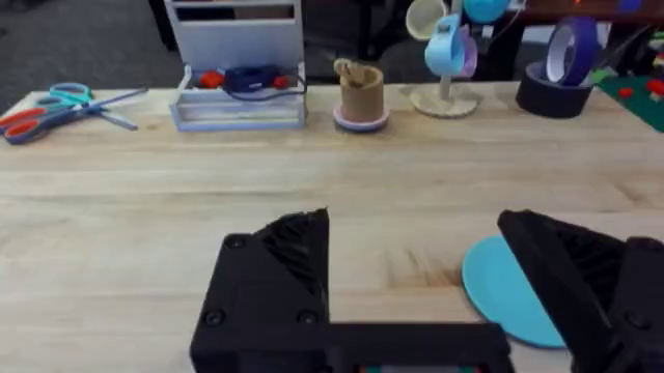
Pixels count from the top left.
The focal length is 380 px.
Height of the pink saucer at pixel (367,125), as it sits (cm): 1.5
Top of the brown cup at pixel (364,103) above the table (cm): 6.9
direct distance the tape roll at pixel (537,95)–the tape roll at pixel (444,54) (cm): 16.8
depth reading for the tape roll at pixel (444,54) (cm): 48.7
